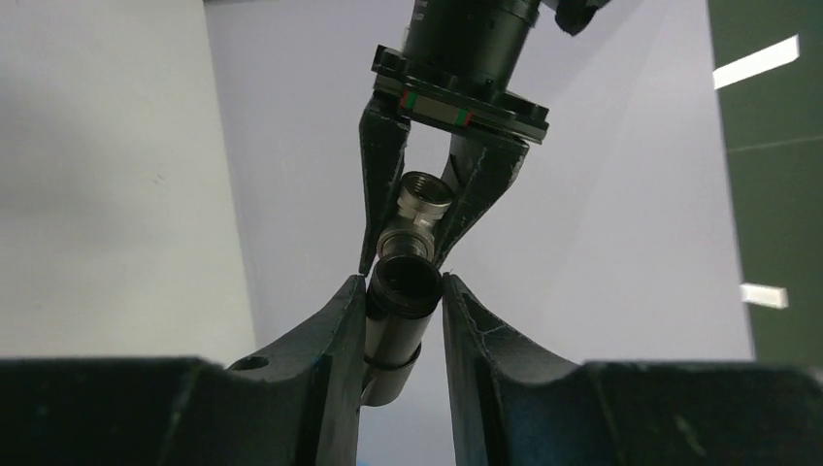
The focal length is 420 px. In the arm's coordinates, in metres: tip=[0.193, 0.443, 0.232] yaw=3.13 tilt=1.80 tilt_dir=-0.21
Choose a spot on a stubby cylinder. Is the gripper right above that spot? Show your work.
Stubby cylinder: pixel (404, 293)
Spot straight below the gripper: left of the image
Offset right in the image: about 0.007 m
Offset up in the image: about -0.007 m
Image right, in the arm's axes = (cos(yaw), sin(yaw)) = (cos(3.13), sin(3.13)) = (-1.000, 0.012)
Image up, in the arm's axes = (-sin(yaw), cos(yaw)) = (-0.012, -1.000)
Move = offset right * image right + offset up * image up = 0.007 * (-1.000, 0.012) + (-0.007) * (-0.012, -1.000) = (-0.007, 0.007) m
Goal = tip + move = (0.193, 0.443) + (-0.007, 0.007) = (0.186, 0.450) m
Length of the move = sqrt((-0.007)^2 + 0.007^2) = 0.010 m
Lined up (within 0.02 m)? 0.010 < 0.02, so yes
